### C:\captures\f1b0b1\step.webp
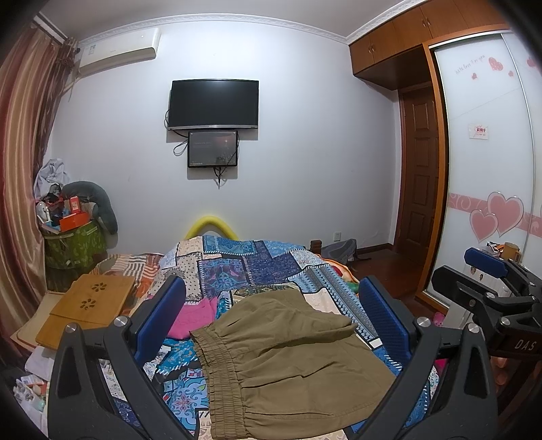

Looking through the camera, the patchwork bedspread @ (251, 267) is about 0.87m away.
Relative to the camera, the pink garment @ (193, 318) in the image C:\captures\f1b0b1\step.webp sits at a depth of 0.54m.
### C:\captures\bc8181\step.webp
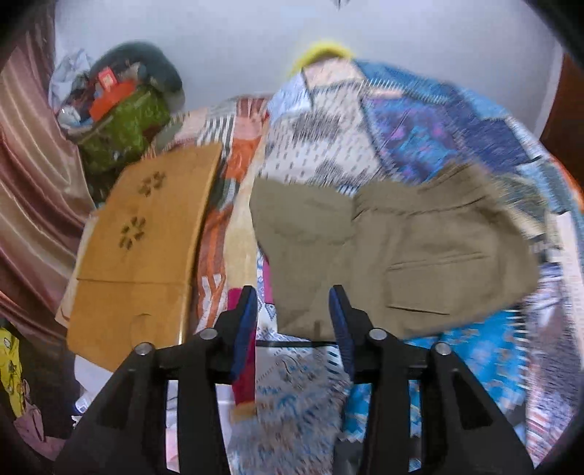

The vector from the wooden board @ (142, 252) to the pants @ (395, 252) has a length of 0.39m.
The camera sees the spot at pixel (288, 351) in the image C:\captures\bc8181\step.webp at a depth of 0.21m.
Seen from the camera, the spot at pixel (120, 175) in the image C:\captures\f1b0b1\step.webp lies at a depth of 1.37m.
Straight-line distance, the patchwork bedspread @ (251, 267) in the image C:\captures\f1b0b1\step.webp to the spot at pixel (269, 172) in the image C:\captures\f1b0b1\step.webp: 1.07m.
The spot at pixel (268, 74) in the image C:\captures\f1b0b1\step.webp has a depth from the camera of 1.55m.
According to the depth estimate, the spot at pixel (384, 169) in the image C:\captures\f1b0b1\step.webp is 2.14m from the camera.
